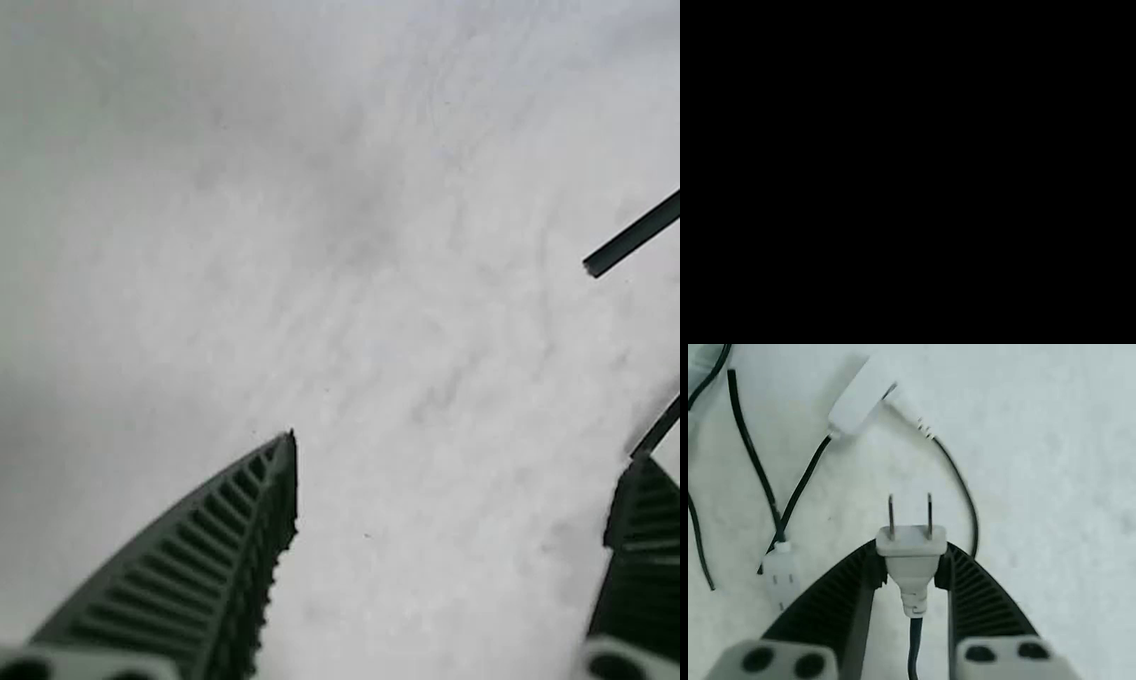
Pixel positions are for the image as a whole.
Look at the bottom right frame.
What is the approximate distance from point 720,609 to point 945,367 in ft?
0.893

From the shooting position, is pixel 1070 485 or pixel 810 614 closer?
pixel 810 614

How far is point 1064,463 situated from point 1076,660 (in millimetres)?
152

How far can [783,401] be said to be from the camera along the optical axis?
23.5cm

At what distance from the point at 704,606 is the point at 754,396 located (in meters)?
0.187

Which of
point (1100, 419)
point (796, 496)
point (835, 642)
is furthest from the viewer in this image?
point (796, 496)

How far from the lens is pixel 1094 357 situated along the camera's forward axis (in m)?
0.203

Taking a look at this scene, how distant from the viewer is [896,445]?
229mm

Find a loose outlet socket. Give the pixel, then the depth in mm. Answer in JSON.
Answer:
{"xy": [781, 578], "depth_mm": 262}

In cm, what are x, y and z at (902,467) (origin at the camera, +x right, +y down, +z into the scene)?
(-1.3, -3.3, 23.2)

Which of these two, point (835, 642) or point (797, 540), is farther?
point (797, 540)

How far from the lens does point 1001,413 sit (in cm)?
21.6

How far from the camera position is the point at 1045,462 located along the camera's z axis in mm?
218

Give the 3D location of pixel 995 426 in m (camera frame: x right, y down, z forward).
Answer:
(0.052, -0.059, 0.218)

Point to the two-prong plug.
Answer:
(910, 540)

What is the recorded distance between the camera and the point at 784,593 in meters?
0.265

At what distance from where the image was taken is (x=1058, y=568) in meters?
0.232

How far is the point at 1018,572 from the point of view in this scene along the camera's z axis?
23.6cm

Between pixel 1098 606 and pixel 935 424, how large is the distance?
0.178 m
